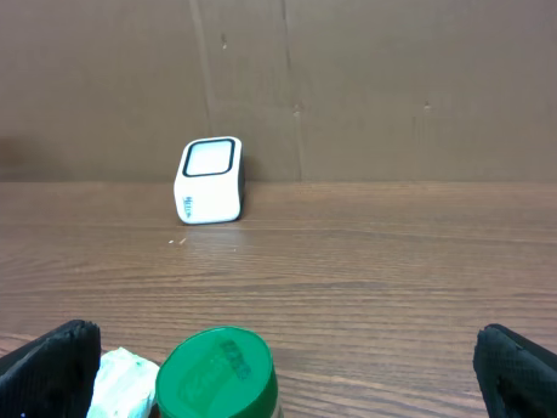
How much should the claw move across and up or down to aim at the jar at (215, 383) in centimetres? Round it. Leave out the unit. Use signs: + is right and down.
=> [-4, 11]
How much approach distance remains between the fingertips and the jar at (215, 383) in centimetres? Round it. Leave out the unit.
=> 8
